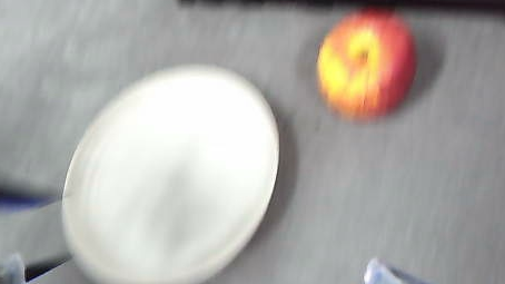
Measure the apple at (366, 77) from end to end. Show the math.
True size ≈ 7.9 cm
Opposite edges: (366, 10), (366, 118)
Size in the image = 118 − 10 = 108 px
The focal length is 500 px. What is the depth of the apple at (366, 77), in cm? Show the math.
Depth = focal length × true size ÷ size in the image = 500 × 7.9 ÷ 108 = 36.6 cm
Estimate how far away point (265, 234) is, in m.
0.397
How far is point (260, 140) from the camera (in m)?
0.427
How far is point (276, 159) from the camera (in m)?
0.395
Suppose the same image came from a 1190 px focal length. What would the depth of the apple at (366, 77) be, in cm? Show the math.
Depth = focal length × true size ÷ size in the image = 1190 × 7.9 ÷ 108 = 87.0 cm
